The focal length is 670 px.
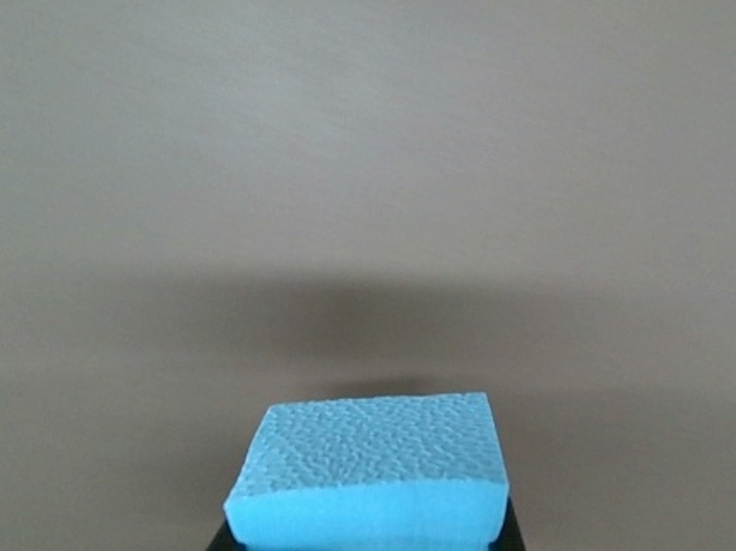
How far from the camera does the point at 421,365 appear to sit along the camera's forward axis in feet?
0.830

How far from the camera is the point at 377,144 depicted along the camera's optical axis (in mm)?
240

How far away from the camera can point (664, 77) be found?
23.9 centimetres

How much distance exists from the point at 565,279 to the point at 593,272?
11 millimetres

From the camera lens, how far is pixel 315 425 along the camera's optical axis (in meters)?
0.157

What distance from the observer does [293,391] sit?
253mm

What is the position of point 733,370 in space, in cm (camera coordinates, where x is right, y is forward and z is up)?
(14.8, 25.8, -3.9)

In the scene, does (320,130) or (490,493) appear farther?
(320,130)

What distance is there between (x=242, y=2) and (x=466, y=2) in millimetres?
78

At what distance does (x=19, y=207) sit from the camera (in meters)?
0.240

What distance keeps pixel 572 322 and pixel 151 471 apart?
170 mm

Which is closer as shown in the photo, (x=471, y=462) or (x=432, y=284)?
(x=471, y=462)

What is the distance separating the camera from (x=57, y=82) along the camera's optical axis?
234mm

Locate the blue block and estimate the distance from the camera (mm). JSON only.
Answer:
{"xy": [375, 495], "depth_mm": 135}

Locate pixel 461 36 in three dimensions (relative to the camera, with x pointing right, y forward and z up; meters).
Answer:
(0.034, 0.235, 0.085)

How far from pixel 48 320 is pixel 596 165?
0.685ft

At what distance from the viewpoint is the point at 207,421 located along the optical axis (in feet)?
0.833
